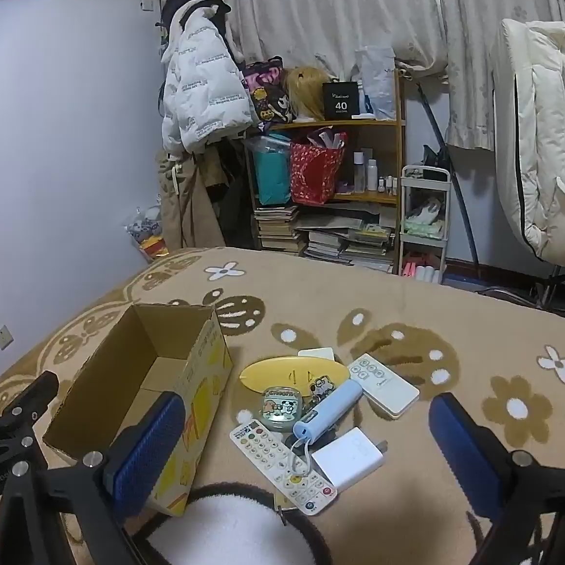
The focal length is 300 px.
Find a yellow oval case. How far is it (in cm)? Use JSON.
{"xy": [293, 371], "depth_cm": 39.2}
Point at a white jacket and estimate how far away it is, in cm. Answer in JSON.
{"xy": [209, 105], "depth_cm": 85.5}
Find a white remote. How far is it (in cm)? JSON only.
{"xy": [312, 492], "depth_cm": 25.8}
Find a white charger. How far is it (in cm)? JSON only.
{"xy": [350, 457], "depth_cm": 28.8}
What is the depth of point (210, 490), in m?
0.284
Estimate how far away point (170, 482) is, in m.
0.234
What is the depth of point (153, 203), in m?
1.418
